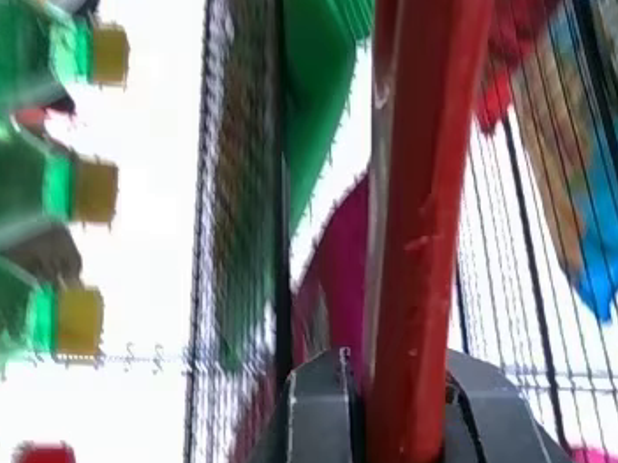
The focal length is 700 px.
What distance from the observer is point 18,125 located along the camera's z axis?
32.7cm

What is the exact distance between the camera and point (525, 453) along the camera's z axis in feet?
0.220

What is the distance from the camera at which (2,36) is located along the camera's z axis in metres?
0.299

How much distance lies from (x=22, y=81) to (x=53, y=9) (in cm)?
3.6

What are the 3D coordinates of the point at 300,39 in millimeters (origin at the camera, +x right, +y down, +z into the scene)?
(-2, -41, 156)

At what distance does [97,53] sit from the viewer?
322 mm

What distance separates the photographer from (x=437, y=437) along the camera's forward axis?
0.066 meters

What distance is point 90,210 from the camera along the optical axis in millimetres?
324

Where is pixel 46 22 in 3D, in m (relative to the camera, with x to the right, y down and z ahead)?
(-0.113, -0.090, 0.312)

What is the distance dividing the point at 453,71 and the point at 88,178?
283mm

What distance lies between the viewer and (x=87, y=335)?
0.899 ft

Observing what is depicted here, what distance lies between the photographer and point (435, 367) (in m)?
0.064

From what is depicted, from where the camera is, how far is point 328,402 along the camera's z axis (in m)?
0.074

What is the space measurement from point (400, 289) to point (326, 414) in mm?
19

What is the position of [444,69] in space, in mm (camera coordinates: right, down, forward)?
(11, -13, 59)

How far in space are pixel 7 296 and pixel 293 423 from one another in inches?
8.82
